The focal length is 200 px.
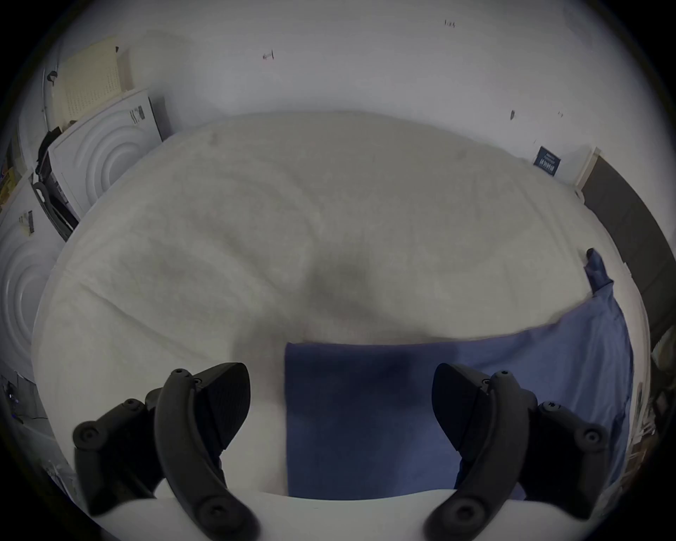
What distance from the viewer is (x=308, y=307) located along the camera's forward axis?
0.137 meters

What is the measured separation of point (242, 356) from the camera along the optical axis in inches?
4.53

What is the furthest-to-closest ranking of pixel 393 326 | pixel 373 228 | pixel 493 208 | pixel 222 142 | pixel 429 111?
1. pixel 429 111
2. pixel 222 142
3. pixel 493 208
4. pixel 373 228
5. pixel 393 326

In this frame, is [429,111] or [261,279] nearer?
[261,279]

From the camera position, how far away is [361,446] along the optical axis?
0.087 m

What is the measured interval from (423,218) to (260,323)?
185 millimetres

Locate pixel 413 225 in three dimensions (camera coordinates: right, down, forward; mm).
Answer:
(75, -46, 190)

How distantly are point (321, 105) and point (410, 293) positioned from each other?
2.617ft

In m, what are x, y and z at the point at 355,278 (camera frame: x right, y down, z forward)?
(0.013, 0.006, 0.152)

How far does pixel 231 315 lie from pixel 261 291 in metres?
0.029

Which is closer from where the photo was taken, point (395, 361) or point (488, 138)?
point (395, 361)

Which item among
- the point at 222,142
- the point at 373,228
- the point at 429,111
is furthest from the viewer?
the point at 429,111

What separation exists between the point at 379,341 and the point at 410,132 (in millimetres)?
530

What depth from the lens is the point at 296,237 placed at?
174 millimetres

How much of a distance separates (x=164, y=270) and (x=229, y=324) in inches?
4.12

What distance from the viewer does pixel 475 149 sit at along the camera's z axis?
1.378 ft

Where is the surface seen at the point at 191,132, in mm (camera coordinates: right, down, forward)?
(-522, -492, 474)

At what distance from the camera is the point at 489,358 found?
116 millimetres

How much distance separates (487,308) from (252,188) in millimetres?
281

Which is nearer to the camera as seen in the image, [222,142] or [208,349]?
[208,349]

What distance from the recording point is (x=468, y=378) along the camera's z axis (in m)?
0.064

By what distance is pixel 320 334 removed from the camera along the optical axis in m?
0.126

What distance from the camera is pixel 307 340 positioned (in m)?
0.123
